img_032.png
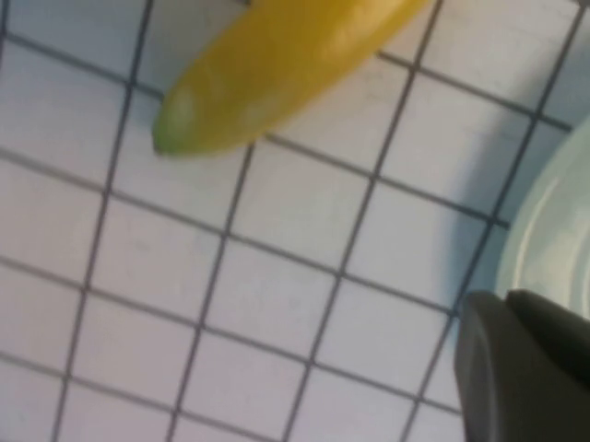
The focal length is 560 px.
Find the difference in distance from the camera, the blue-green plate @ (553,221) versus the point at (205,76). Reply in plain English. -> by 3.6 cm
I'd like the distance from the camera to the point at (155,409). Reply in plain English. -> 24.8 cm or so.
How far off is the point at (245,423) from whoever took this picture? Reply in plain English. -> Its depth is about 24.8 cm.
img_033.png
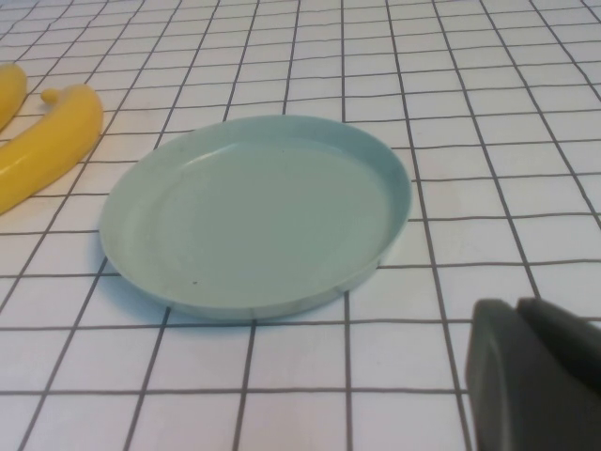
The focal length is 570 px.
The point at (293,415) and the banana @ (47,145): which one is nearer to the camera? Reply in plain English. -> The point at (293,415) is closer.
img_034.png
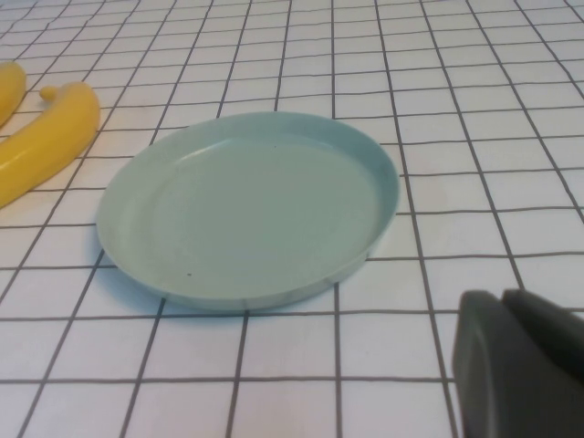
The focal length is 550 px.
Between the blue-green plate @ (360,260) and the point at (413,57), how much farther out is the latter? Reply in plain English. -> The point at (413,57) is 20.6 cm farther back.
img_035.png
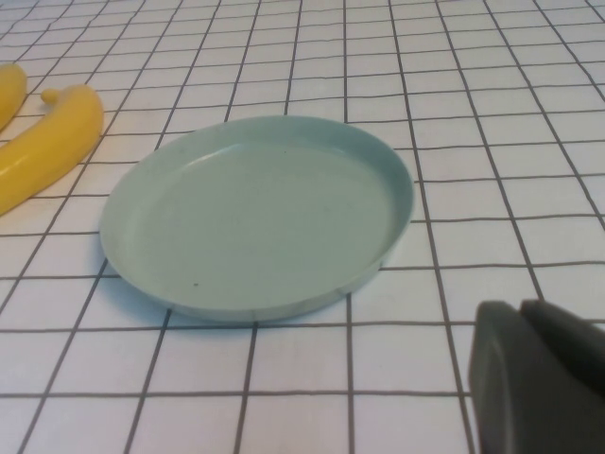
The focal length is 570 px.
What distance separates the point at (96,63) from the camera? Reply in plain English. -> Somewhere near 56.6 cm.
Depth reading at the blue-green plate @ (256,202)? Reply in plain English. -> The camera is 37.3 cm from the blue-green plate @ (256,202).
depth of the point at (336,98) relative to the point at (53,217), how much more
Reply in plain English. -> Approximately 8.8 cm.
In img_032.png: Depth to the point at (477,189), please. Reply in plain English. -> Roughly 21.2 cm.
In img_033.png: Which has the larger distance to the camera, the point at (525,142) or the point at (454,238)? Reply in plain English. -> That would be the point at (525,142).
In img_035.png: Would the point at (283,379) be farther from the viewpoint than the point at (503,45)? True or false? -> False.
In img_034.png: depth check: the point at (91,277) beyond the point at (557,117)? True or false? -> False.
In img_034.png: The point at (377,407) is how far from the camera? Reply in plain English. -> Close to 25.6 cm.
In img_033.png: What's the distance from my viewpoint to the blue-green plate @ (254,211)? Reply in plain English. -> The depth is 36.6 cm.
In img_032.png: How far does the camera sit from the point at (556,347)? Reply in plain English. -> 9.5 cm.
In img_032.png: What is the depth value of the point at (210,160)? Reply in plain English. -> Approximately 21.4 cm.
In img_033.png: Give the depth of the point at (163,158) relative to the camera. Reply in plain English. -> That's 39.9 cm.
